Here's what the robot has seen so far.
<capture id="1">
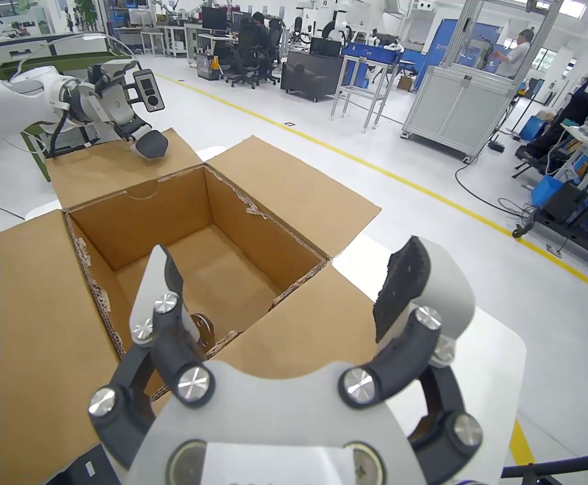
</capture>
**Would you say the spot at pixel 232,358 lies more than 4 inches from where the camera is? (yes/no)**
yes

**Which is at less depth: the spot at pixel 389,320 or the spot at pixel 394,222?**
the spot at pixel 389,320

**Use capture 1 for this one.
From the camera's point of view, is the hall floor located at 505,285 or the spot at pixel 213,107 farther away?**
the spot at pixel 213,107

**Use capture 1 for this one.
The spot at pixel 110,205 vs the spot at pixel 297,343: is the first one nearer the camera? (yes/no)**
no

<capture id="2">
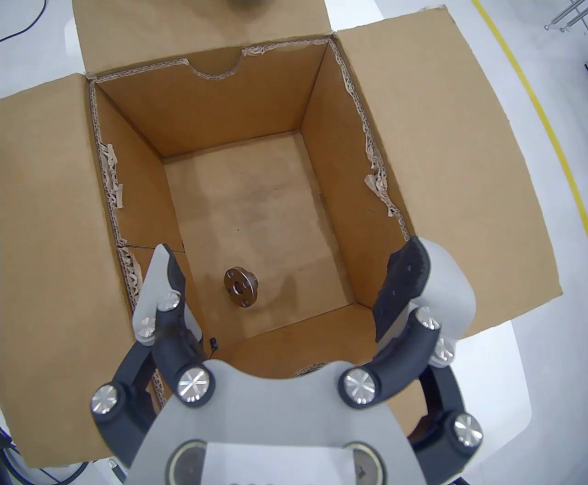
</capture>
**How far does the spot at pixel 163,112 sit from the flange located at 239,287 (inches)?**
~8.9 inches

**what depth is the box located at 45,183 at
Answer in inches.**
~6.1 inches

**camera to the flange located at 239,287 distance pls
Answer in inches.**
~11.7 inches

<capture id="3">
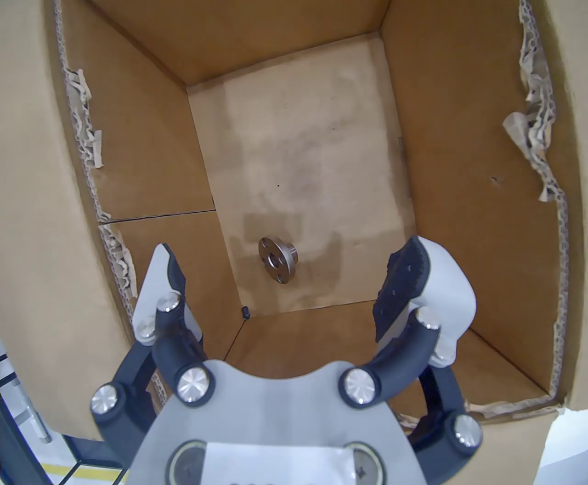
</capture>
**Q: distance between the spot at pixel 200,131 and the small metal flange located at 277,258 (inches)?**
~6.7 inches

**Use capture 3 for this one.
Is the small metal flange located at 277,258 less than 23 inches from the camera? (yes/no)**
yes

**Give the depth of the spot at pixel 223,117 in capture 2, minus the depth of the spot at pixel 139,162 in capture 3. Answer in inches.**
4.7 inches

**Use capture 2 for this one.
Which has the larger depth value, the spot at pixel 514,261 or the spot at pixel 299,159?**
the spot at pixel 299,159

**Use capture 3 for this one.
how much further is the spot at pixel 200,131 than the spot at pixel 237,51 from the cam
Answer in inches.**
~1.8 inches

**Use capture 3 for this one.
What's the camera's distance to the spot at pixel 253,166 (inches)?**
~9.9 inches

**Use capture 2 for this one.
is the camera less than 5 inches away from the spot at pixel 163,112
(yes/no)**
no

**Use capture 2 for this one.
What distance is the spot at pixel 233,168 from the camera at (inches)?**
~13.0 inches

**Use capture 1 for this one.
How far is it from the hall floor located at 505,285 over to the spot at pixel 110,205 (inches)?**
~77.6 inches

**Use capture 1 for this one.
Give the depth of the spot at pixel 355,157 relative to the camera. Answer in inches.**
~93.0 inches

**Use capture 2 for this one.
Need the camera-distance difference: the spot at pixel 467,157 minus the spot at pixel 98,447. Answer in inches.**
~1.6 inches

